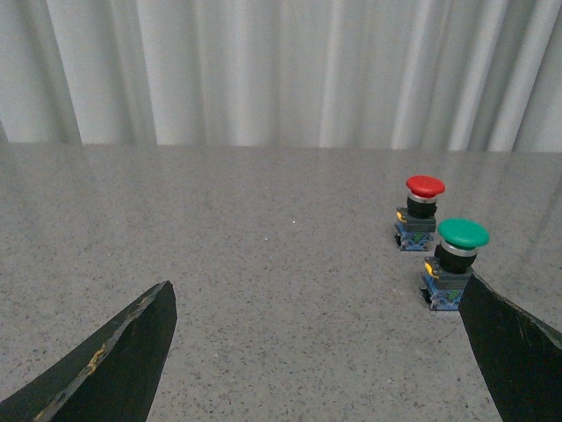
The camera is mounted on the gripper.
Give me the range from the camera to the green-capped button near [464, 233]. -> 27 centimetres
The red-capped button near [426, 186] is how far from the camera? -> 35 centimetres
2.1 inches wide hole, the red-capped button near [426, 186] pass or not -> Yes
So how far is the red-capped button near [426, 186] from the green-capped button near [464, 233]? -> 9 centimetres
